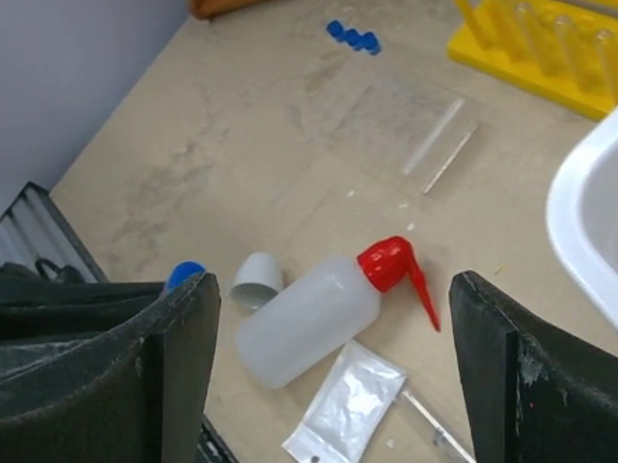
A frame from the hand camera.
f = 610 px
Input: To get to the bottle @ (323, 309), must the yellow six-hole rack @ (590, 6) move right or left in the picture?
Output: left
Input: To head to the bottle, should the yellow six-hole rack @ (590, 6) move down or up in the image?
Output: down
